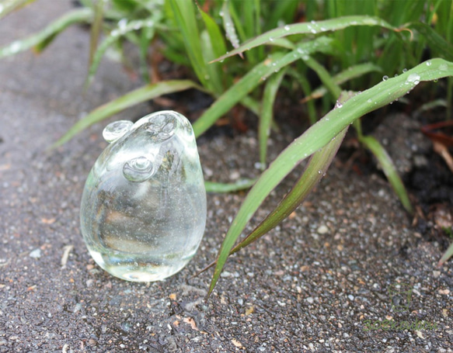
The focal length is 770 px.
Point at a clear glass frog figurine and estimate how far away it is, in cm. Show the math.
Location: (145, 199)
Edge pixels: (133, 280), (158, 112)
Size in pixels = √((158 − 133)² + (280 − 112)²) = 170 px
Actual size ≈ 6.8 cm
Depth = focal length × actual size ÷ size in pixels = 770 × 6.8 ÷ 170 = 30.8 cm
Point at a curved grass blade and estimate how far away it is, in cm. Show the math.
Location: (309, 31)
Edge pixels: (214, 60), (395, 28)
Size in pixels = √((395 − 214)² + (60 − 28)²) = 184 px
Actual size ≈ 8.3 cm
Depth = focal length × actual size ÷ size in pixels = 770 × 8.3 ÷ 184 = 34.7 cm
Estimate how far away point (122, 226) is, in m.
0.308
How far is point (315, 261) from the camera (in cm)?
35.0
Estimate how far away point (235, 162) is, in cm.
41.4
